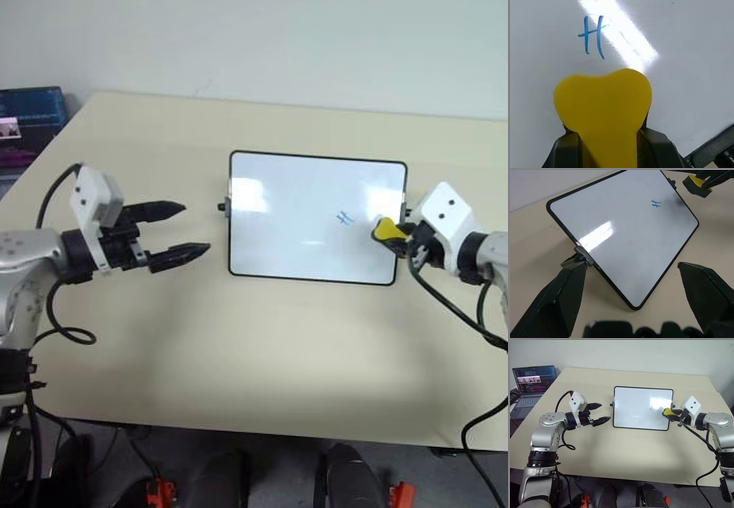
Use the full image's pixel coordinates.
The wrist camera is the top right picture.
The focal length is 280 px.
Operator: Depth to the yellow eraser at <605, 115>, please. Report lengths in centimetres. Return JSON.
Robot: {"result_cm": 9.6}
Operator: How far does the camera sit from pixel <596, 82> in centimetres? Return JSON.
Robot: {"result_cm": 9.8}
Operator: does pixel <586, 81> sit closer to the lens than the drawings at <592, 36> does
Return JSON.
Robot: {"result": true}
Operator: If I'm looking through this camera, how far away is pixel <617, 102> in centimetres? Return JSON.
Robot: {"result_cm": 9.7}
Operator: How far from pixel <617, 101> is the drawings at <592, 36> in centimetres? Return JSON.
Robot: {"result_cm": 7.1}
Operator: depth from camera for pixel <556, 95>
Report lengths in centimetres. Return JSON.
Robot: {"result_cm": 9.6}
